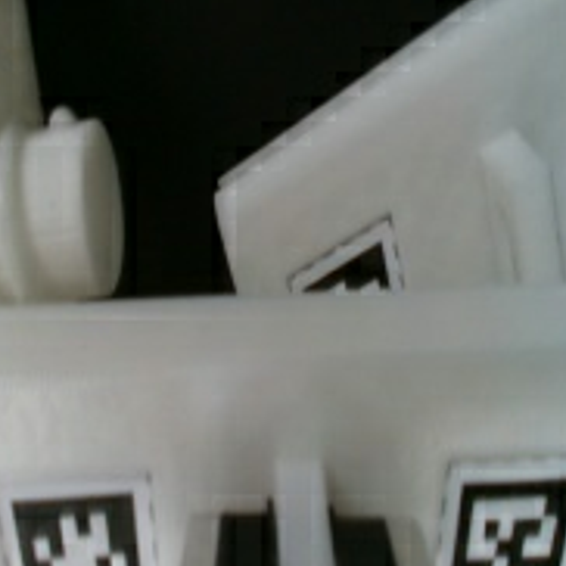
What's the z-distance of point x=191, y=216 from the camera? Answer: I'd say 12.6 cm.
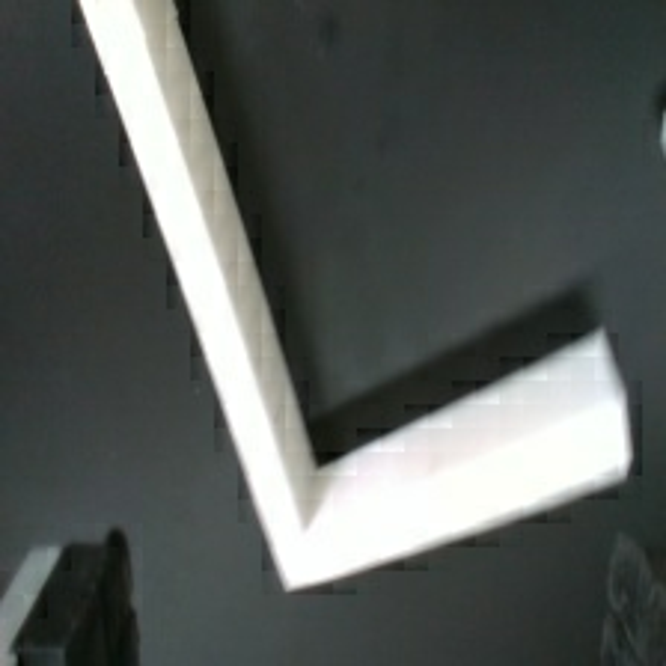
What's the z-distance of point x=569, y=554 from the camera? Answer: I'd say 26.1 cm.
